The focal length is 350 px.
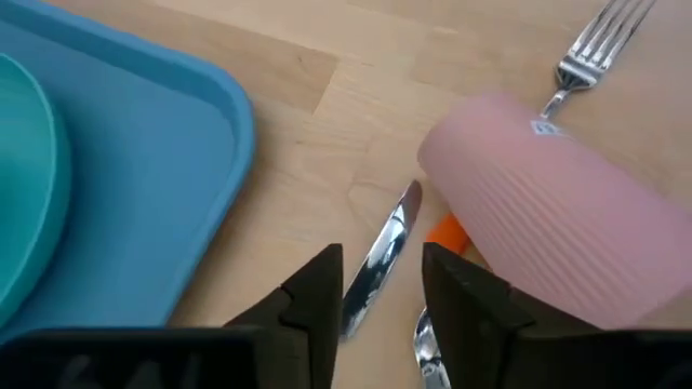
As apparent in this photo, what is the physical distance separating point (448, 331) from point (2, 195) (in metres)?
0.33

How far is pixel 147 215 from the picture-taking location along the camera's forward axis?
24.5 cm

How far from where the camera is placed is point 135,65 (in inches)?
10.68

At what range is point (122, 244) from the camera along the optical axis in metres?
0.24

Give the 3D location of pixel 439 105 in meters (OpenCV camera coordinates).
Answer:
(0.064, -0.064, 0.244)

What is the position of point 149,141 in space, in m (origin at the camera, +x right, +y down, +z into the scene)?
(-0.149, -0.042, 0.262)

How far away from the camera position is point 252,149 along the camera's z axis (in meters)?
0.23

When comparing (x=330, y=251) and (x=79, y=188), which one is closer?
(x=330, y=251)

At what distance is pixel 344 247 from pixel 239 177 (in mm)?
81

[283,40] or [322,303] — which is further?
[283,40]

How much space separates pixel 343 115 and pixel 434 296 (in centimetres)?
18.1

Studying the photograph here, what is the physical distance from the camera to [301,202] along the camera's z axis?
0.776ft

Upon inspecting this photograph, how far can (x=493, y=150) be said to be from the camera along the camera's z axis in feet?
0.55

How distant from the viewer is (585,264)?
137 millimetres

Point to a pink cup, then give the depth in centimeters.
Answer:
(551, 226), 14.6 centimeters

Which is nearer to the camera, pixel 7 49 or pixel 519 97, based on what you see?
pixel 519 97

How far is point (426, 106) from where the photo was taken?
0.24 meters

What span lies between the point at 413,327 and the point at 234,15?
279mm
